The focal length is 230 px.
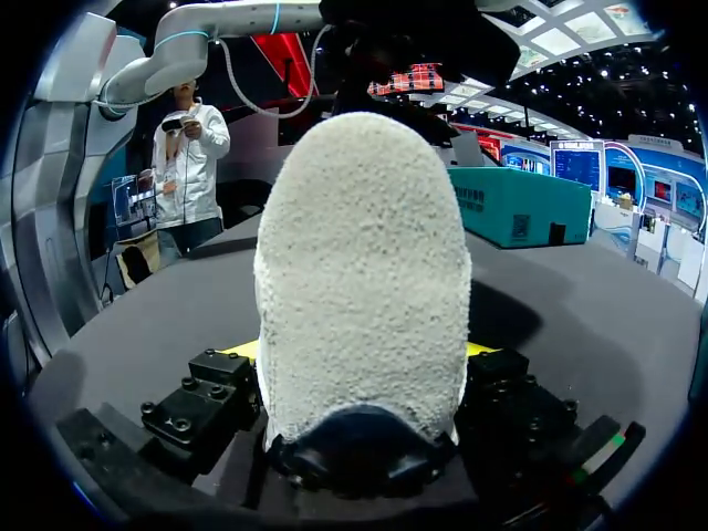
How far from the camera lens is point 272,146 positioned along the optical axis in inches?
90.66

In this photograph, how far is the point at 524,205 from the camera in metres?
0.327

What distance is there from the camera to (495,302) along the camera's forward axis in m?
0.204

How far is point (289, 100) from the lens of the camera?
7.179 ft

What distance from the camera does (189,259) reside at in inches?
14.21

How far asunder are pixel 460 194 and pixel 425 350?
530mm

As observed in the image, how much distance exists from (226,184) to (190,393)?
2.813 metres

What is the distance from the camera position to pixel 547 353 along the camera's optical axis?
0.123 metres

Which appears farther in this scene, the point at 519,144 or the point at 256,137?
the point at 519,144

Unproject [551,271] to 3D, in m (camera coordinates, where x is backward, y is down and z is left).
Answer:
(-0.254, 0.025, -0.279)

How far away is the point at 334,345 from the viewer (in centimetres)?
5.5

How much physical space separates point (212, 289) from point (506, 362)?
30.0 cm

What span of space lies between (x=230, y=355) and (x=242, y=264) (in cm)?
28.6

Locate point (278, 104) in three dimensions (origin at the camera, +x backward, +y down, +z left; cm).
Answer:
(-218.8, -172.6, 92.7)

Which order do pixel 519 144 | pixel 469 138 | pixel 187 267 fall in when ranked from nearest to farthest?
pixel 187 267
pixel 469 138
pixel 519 144

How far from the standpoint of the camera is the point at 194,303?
0.703ft

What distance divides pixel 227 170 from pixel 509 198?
281.0 centimetres

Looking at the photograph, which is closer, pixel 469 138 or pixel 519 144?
pixel 469 138

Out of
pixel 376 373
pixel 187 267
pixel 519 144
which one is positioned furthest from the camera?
pixel 519 144

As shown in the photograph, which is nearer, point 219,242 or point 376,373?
point 376,373

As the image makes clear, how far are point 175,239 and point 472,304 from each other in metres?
1.296

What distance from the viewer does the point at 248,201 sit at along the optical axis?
2.443 meters

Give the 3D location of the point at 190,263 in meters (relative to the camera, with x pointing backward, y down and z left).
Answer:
(-0.340, 0.017, 0.299)
